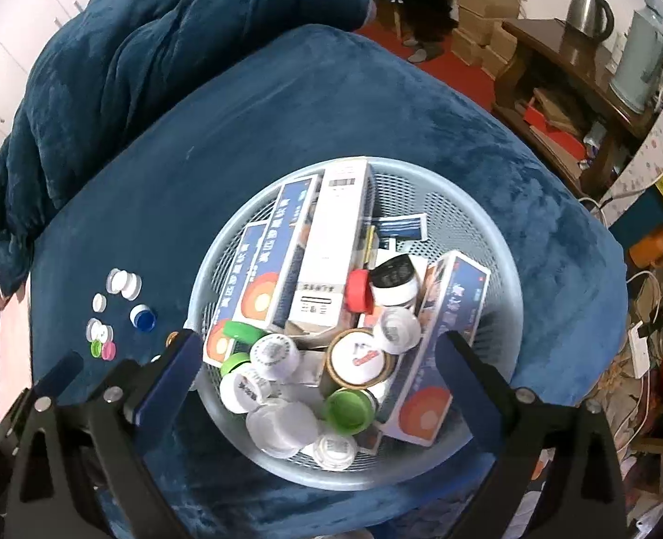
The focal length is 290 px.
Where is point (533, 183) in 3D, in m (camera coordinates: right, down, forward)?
(0.232, -0.093, 0.257)

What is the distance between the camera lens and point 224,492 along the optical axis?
215 mm

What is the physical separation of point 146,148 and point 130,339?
0.393m

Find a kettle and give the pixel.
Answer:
(589, 6)

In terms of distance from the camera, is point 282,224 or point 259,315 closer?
point 259,315

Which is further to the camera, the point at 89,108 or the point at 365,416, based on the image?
the point at 89,108

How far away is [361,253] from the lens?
0.201 m

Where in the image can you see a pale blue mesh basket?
(482,220)

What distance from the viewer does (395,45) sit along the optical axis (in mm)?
1135

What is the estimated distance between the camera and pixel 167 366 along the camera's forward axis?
8.2 centimetres

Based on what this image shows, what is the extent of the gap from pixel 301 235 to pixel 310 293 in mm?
43

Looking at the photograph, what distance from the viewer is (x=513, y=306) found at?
157mm

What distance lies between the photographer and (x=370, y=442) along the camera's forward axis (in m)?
0.165

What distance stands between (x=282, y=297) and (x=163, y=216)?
30.8 cm

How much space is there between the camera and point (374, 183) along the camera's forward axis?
22.9 cm

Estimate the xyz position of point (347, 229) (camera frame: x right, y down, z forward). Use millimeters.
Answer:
(11, -27, 191)

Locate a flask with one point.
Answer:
[641, 62]

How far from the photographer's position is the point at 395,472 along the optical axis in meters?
0.142

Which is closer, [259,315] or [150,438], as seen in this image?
[150,438]

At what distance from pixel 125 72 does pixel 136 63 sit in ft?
0.093
